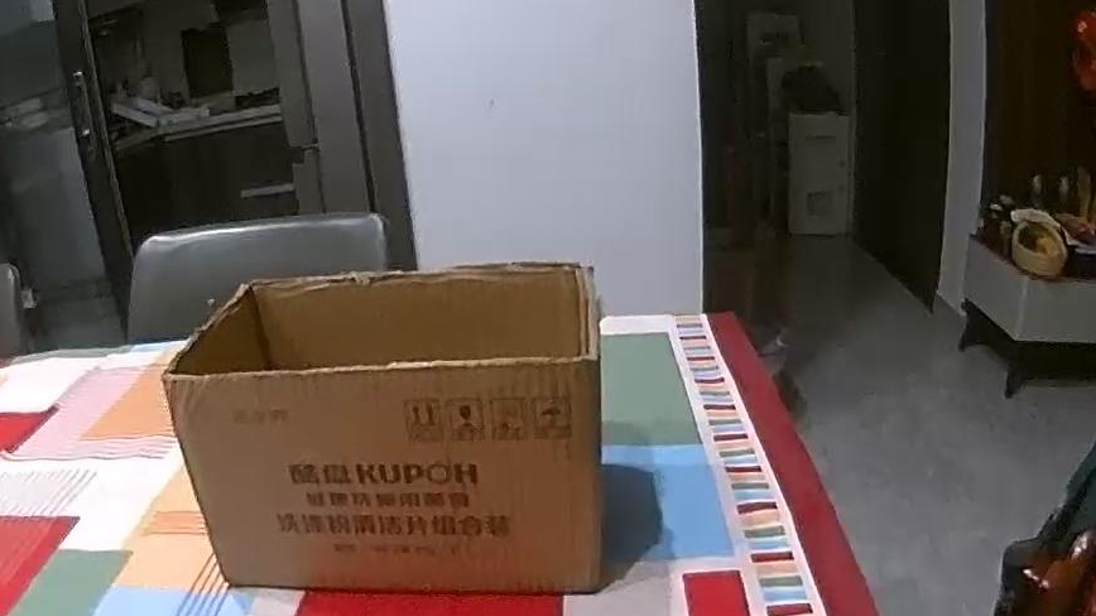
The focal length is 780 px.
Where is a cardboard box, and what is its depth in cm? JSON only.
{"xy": [407, 427], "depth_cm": 39.5}
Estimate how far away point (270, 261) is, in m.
0.921
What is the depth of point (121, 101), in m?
3.508
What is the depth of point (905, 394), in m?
1.988
